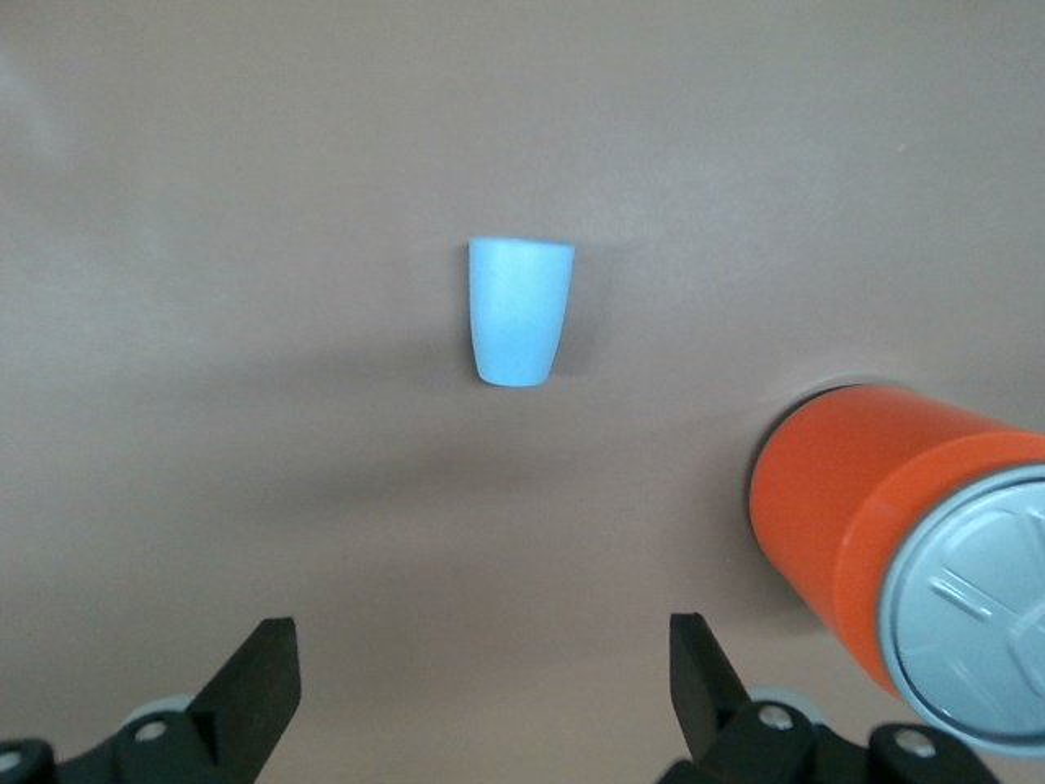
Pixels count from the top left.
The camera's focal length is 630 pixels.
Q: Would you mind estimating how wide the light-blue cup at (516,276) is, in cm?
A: ~6.8cm.
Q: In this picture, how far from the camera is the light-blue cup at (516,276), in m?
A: ~0.436m.
